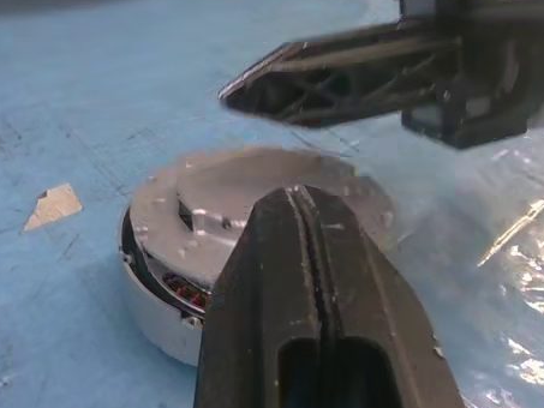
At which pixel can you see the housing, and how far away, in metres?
[154, 295], 0.147 metres

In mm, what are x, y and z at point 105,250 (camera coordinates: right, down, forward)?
(-73, 20, 203)

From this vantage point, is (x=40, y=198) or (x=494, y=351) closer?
(x=494, y=351)

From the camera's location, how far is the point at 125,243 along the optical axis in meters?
0.163

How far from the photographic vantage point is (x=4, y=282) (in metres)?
0.184

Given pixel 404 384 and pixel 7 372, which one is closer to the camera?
pixel 404 384

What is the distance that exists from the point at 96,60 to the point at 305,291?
1.148 feet

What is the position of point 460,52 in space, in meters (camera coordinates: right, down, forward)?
(0.059, -0.048, 0.150)

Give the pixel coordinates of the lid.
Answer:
[256, 196]

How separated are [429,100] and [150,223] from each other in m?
0.102

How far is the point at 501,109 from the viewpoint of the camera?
15.7cm

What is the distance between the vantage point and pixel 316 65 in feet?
0.463

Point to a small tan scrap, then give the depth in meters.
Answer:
(51, 205), 0.222 meters

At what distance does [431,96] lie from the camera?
15.7 cm

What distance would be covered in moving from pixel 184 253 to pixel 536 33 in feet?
0.417

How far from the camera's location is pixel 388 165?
0.281 m

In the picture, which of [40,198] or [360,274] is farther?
[40,198]

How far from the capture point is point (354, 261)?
0.232 ft

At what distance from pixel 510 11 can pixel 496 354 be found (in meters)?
0.125

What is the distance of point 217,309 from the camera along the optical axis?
0.225 ft
